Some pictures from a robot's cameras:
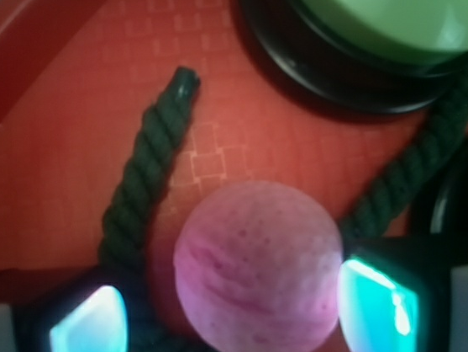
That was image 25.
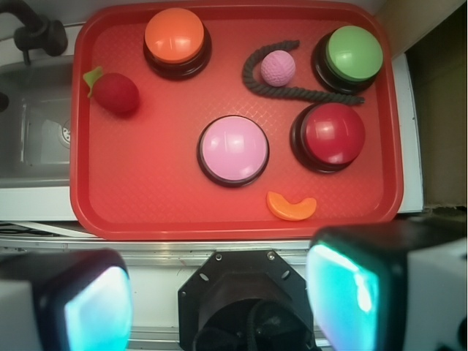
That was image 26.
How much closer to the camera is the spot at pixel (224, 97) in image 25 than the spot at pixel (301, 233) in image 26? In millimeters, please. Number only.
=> 195
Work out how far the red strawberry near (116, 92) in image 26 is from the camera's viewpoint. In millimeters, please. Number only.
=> 267
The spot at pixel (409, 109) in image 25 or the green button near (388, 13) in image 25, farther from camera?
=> spot at pixel (409, 109) in image 25
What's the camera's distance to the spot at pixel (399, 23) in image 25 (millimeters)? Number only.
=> 64
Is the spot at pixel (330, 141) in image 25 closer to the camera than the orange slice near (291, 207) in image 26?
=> Yes.
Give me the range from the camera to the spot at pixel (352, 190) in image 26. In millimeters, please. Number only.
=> 298
